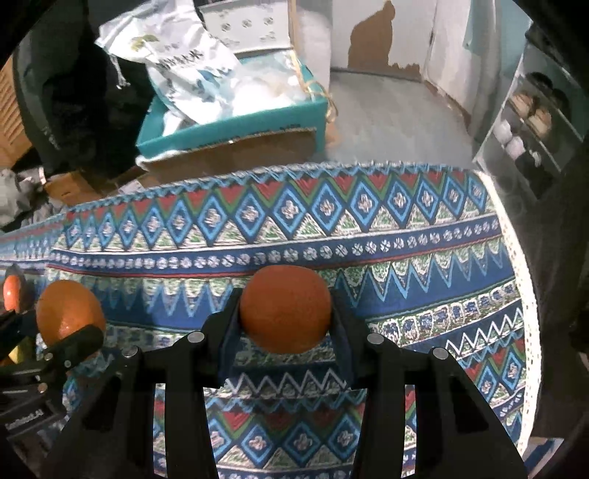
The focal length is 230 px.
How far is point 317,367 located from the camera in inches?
6.29

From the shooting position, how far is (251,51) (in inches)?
17.47

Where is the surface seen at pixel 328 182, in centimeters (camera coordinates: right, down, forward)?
(4.1, -5.2, 20.8)

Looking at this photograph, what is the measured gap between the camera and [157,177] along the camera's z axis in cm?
40.0

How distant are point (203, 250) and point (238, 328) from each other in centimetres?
12.7

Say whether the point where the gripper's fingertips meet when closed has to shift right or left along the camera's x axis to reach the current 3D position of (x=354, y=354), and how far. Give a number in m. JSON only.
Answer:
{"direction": "right", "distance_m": 0.023}

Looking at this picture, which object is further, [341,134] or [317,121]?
[341,134]

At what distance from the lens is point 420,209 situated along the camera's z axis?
199 mm

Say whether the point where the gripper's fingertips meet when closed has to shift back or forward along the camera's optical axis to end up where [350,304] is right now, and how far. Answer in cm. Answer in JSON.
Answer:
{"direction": "forward", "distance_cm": 5.2}

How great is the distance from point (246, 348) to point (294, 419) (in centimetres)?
7.4

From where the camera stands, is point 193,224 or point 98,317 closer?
point 98,317

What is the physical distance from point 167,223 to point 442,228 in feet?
0.919

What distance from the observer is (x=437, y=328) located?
6.17 inches

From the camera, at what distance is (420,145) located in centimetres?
79.6

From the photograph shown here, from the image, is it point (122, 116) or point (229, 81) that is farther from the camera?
point (122, 116)

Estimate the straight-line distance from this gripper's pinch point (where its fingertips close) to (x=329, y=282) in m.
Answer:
0.071

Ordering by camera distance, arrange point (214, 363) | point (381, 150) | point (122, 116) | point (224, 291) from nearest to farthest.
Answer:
point (214, 363) → point (224, 291) → point (122, 116) → point (381, 150)

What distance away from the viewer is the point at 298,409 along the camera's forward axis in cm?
14.4

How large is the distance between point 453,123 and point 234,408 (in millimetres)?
1479

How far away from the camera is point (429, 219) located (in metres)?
0.196

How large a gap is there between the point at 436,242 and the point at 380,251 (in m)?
0.064

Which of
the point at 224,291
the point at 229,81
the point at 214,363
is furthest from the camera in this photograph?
the point at 229,81

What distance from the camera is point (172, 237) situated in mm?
208

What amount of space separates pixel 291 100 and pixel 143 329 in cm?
39.9

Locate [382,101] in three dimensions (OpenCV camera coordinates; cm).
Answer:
(51.9, -72.8, 97.1)

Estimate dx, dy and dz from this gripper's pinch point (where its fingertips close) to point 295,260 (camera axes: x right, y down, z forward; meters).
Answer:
(0.008, -0.017, 0.068)

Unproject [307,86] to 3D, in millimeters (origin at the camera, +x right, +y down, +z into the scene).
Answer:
(37, -243, 303)
